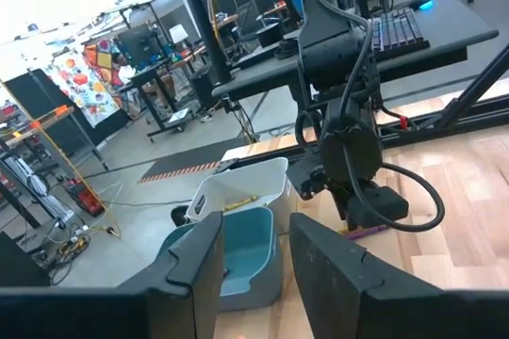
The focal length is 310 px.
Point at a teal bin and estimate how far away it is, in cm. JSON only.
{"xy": [251, 287], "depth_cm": 39.4}
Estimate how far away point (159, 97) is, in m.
4.985
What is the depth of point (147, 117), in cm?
561.3
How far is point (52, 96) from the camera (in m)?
4.548
